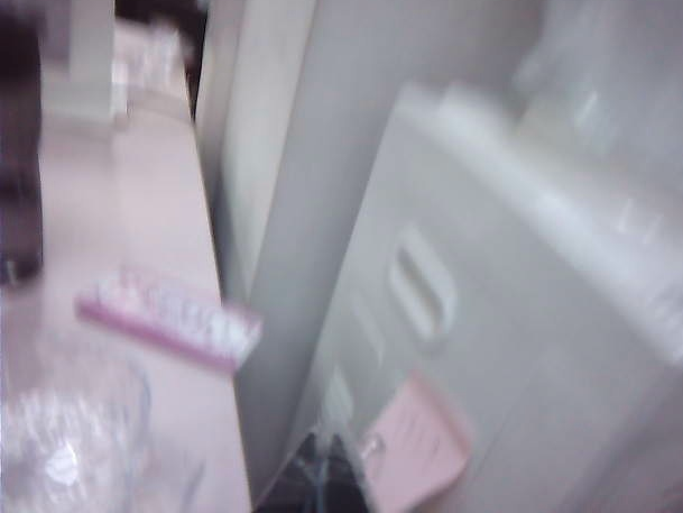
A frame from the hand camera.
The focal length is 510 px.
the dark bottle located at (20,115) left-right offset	220 mm to the left.
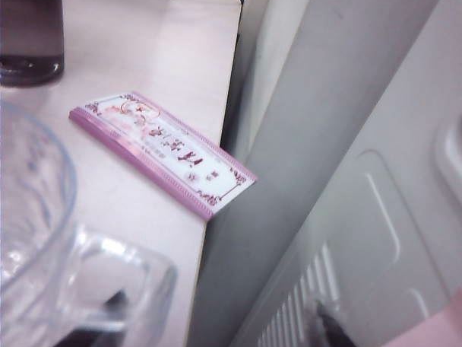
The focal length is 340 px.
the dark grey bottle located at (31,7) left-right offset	143 mm to the left.
